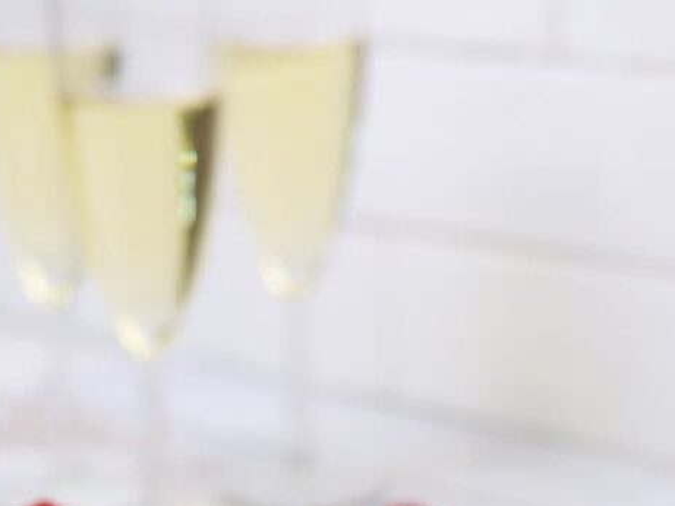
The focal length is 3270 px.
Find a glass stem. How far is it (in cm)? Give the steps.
Pixel: (296, 383)
Endpoints: (295, 297), (297, 467)
Size in the image = √((297 - 295)² + (467 - 297)²) = 170 px
Physical size ≈ 5.7 cm
Depth = focal length × physical size / size in the image = 3270 × 5.7 / 170 = 109.6 cm
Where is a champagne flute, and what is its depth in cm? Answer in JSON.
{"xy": [293, 152], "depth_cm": 101.7}
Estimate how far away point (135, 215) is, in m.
0.993
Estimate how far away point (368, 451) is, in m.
1.122
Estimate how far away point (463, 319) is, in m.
1.141
